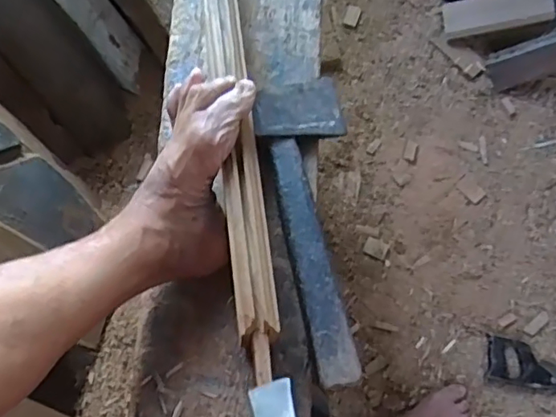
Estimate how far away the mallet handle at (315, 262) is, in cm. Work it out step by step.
Endpoints: (280, 138), (342, 385)
True size ≈ 26.3 cm
Size in the image = √((342 - 280)² + (385 - 138)²) = 255 px
Focal length ≈ 580 px
Distance from the camera = focal length · true size / size in the image = 580 · 26.3 / 255 = 59.8 cm
